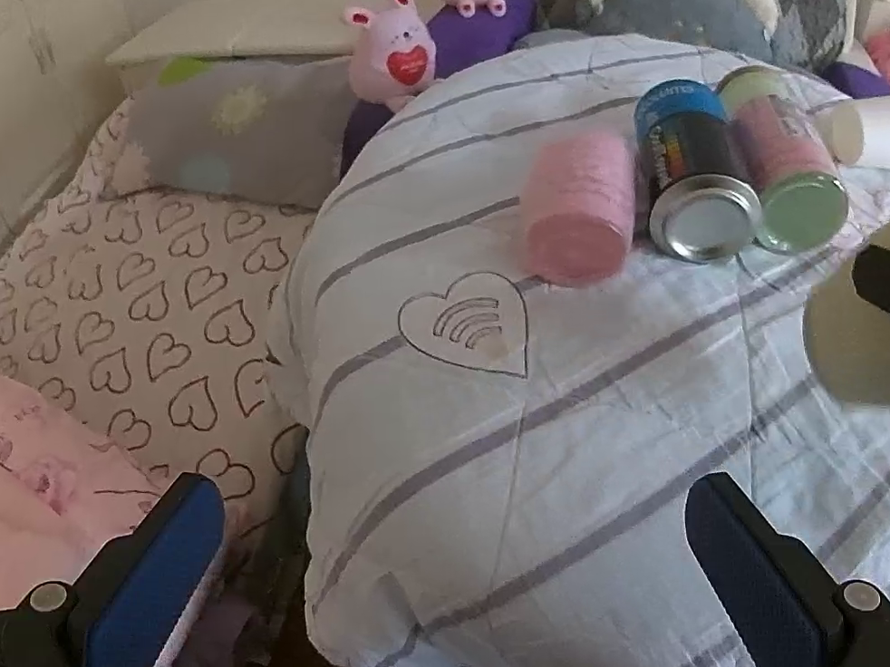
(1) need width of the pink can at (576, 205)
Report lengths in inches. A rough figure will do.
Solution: Around 2 in
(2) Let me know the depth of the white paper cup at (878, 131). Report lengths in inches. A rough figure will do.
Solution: Around 13 in
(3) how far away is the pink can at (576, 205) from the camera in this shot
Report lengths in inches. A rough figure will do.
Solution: Around 10 in
